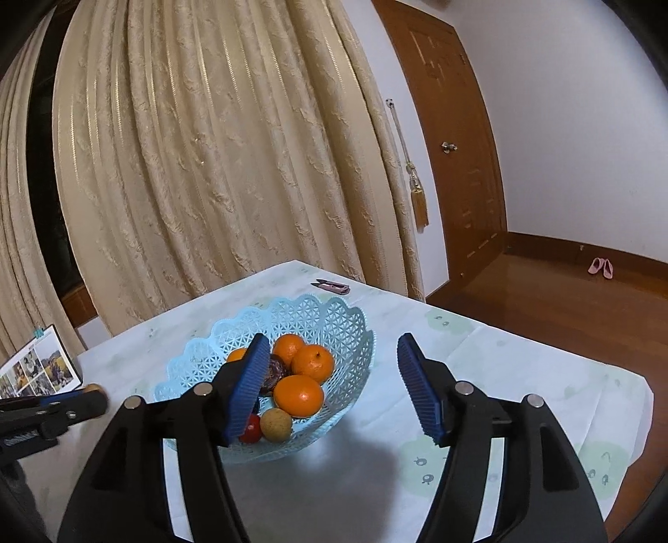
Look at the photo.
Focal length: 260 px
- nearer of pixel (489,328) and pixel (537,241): pixel (489,328)
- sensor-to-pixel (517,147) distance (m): 1.50
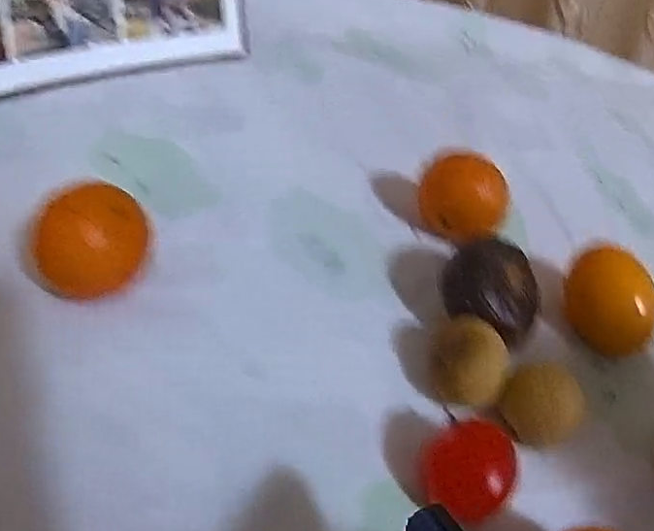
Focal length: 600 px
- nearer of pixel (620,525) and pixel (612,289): pixel (620,525)
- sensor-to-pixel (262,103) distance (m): 0.32
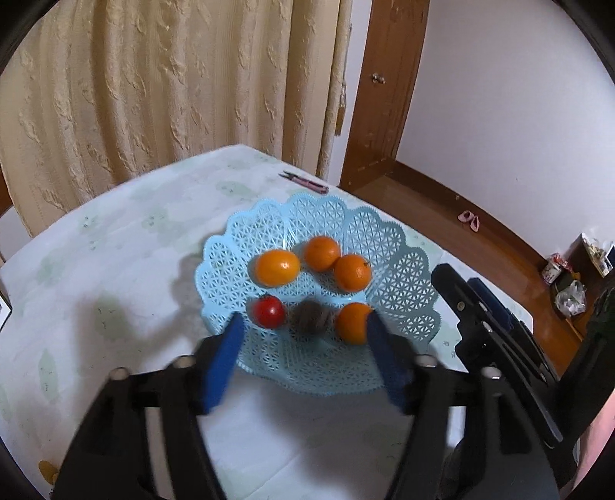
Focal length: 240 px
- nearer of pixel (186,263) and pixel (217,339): pixel (217,339)
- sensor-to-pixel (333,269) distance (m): 0.24
